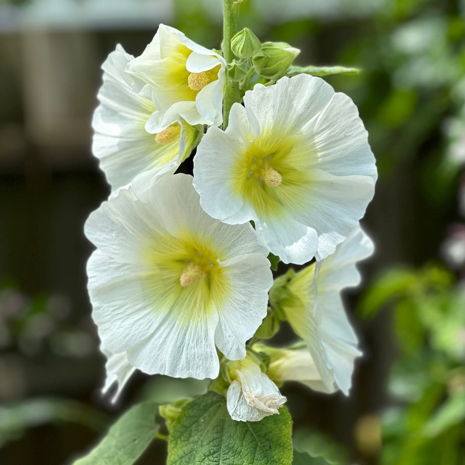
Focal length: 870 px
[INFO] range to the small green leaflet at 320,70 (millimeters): 436
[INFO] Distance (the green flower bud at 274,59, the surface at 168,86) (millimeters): 53
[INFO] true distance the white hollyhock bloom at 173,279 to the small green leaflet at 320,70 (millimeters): 129
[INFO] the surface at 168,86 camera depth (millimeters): 424
